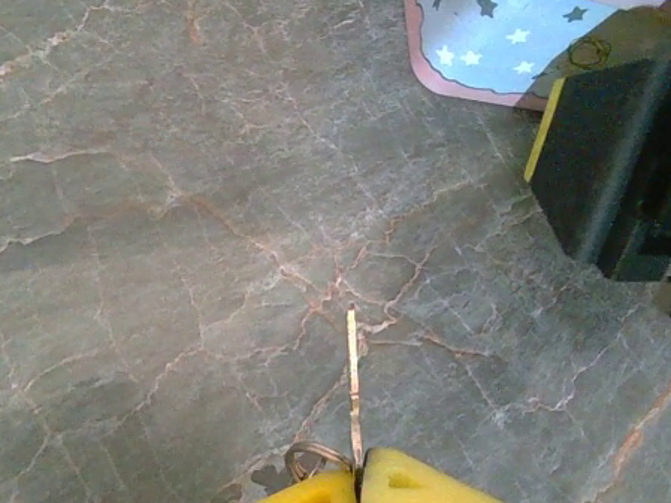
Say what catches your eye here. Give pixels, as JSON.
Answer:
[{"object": "key", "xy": [354, 384]}]

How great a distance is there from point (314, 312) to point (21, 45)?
10.7 cm

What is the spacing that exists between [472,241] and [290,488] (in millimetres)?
133

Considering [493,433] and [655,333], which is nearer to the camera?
[493,433]

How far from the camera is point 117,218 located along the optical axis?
0.157 metres

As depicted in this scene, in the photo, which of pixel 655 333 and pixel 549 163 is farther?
pixel 655 333

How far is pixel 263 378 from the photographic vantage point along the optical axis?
160 millimetres

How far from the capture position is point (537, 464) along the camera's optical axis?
0.184 metres

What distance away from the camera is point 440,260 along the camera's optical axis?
19.1 cm

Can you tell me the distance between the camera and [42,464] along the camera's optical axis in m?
0.136

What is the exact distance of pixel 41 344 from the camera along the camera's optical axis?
0.468 ft

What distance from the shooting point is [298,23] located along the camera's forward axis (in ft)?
0.639

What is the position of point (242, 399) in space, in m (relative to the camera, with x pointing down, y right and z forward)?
(0.040, -0.025, 0.157)

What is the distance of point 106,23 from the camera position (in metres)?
0.170

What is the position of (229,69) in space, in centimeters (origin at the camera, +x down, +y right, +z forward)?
(-5.5, -3.2, 18.1)

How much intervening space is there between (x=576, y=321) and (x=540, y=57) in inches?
3.58

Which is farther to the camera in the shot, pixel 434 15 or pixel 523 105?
pixel 523 105

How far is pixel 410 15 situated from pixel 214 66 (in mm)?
74
